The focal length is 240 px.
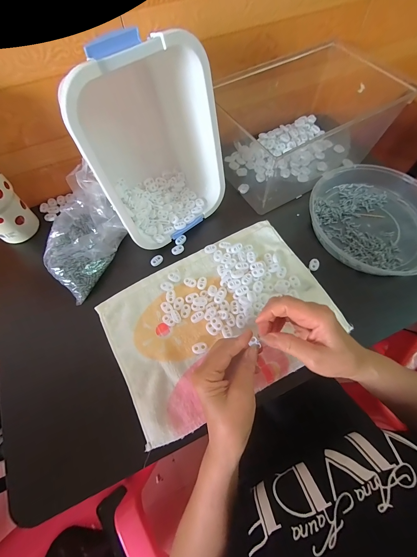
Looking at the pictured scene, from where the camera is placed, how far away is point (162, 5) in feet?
1.113

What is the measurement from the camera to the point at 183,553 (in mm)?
277

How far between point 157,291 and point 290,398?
1.130 feet

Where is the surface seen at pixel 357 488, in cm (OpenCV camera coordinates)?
(13.7, 19.3, 22.6)

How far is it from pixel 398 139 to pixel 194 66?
4.161ft

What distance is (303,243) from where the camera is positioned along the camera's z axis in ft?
1.460

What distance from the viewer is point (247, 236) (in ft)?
1.466

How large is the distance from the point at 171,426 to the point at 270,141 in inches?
22.56

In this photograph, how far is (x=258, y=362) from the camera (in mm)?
357

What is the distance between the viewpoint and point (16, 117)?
0.375 metres

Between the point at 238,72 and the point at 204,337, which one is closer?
the point at 204,337

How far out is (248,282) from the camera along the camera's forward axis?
397 mm

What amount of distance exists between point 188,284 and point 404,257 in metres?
0.377

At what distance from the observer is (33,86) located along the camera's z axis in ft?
1.154

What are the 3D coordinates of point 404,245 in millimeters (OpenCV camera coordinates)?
(350, -58, 438)

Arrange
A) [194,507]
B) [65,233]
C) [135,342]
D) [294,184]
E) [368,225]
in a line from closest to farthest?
[194,507], [135,342], [65,233], [368,225], [294,184]

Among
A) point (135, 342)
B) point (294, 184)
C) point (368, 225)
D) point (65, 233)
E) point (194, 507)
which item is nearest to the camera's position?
point (194, 507)

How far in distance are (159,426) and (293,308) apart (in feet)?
0.752

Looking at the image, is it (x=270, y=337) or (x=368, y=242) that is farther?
(x=368, y=242)

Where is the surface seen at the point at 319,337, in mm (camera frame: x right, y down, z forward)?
(121, 64, 267)

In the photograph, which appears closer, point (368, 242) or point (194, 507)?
point (194, 507)

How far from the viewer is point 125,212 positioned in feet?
1.169

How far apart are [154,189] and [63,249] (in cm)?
19.8
